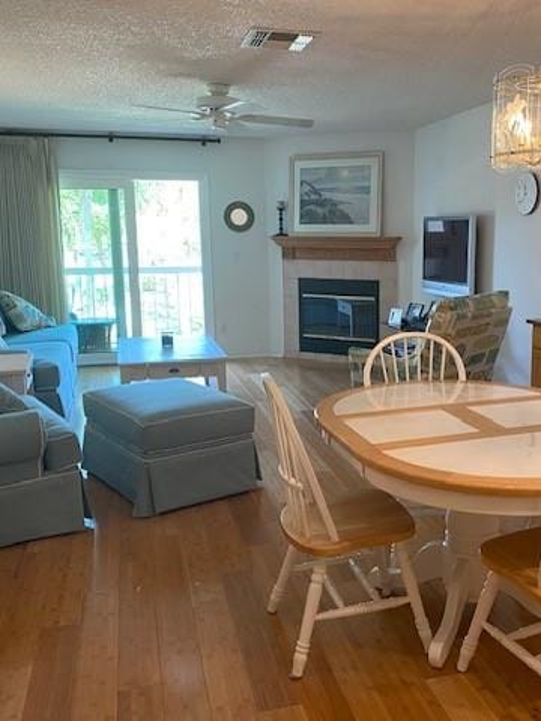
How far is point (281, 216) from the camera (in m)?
7.95
